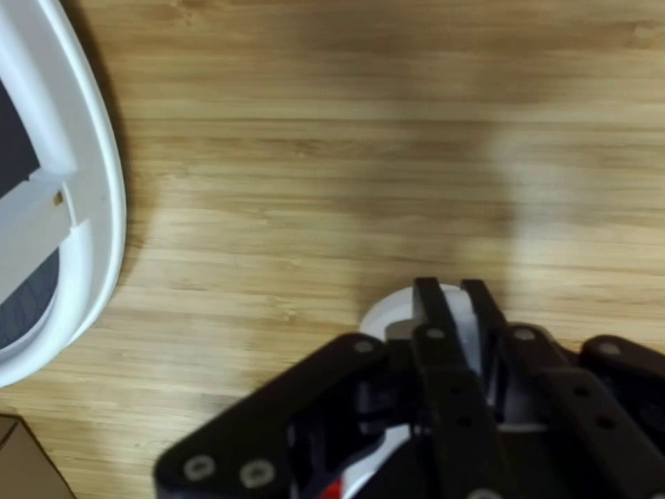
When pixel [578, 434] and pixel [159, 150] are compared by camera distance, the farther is pixel [159, 150].
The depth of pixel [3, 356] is 10 inches.
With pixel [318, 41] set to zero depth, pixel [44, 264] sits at 2 inches.
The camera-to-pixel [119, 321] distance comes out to 11 inches.
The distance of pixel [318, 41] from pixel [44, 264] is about 6 inches.
